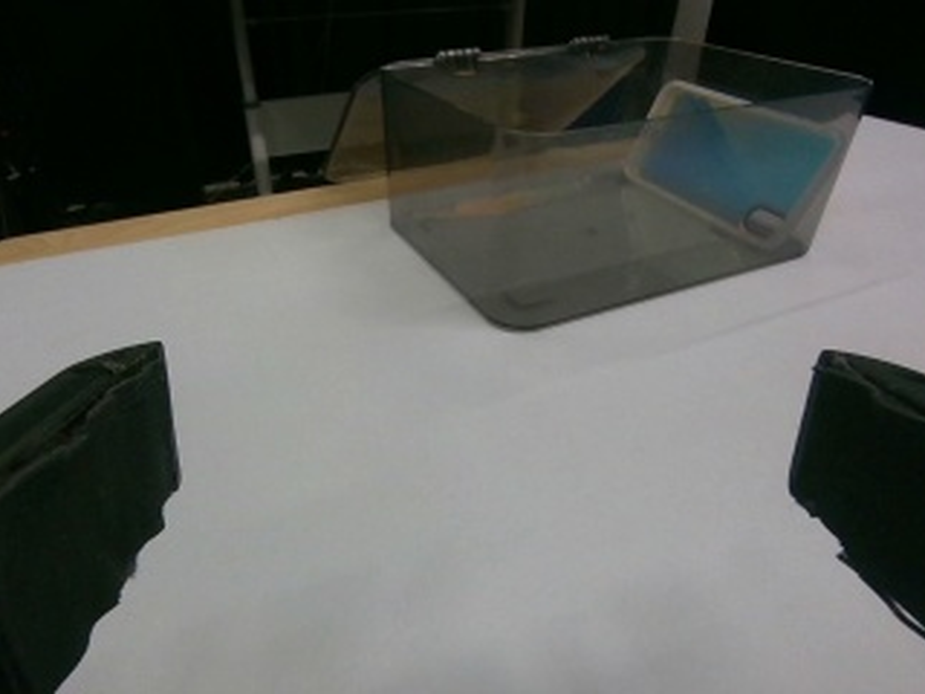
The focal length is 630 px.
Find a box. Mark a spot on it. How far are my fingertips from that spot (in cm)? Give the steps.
Where the fingertips would meet: at (478, 389), depth ≈ 11.4 cm
Box: at (614, 166), depth ≈ 28.1 cm
Forward = object depth - fingertip depth = 28.1 - 11.4 = 16.7 cm
Right of the fingertips ≈ 7.5 cm
Down from the fingertips ≈ -8.9 cm
Straight-line distance = sqrt(forward^2 + right^2 + down^2) = sqrt(16.7^2 + 7.5^2 + (-8.9)^2) = 20.4 cm
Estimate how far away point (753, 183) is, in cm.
32.6
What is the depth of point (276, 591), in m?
0.20
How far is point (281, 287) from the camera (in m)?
0.36
